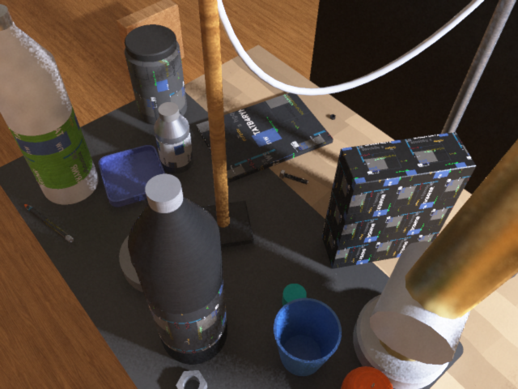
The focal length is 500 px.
Order the tray at (129, 173) and the bottle at (180, 271) by distance to the camera: which is closest?
the bottle
Estimate how far from the lens the point at (42, 147) is. A rough figure will do.
69 centimetres
In terms of distance to the camera, which is greater: the point at (380, 369) or the point at (116, 229)?
the point at (116, 229)
Can you measure the book at (268, 134) to the bottle at (180, 271)? A rough figure will do.
46 centimetres
